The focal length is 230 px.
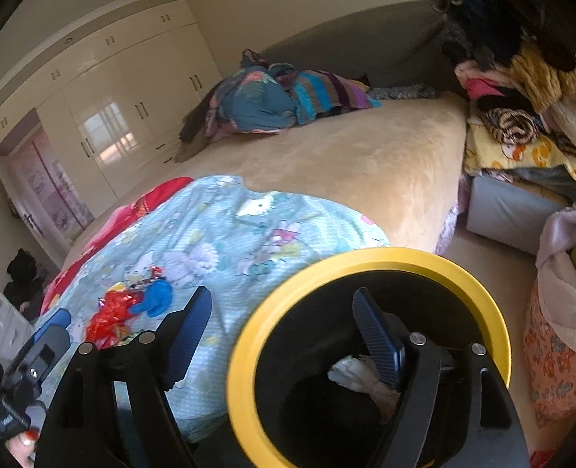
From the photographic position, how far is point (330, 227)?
354 millimetres

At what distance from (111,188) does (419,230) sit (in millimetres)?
2982

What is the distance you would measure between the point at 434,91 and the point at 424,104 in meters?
0.280

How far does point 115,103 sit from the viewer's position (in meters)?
1.829

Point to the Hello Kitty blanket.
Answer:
[228,230]

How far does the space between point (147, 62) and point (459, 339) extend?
3.387 m

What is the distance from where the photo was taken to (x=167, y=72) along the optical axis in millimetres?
2096

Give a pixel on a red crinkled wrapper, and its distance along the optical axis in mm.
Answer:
(112,315), 302 mm

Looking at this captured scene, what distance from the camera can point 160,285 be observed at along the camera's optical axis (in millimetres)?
327

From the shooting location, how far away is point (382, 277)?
255 millimetres

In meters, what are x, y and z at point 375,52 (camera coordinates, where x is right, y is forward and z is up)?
(0.538, 1.011, 1.099)

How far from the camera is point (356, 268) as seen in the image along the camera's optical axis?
0.262 m

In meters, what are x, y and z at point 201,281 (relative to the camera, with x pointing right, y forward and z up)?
(-0.144, 0.362, -0.079)

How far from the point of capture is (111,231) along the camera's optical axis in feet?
2.613

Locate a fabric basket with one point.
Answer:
[553,362]

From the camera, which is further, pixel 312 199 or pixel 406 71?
pixel 406 71

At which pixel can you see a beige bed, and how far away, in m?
(341, 165), 0.536 m

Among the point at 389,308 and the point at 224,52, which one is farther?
the point at 224,52

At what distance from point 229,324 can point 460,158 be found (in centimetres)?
80.8

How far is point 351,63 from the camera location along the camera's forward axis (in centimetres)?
117.6

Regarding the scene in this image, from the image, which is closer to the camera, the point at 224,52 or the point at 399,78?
the point at 399,78
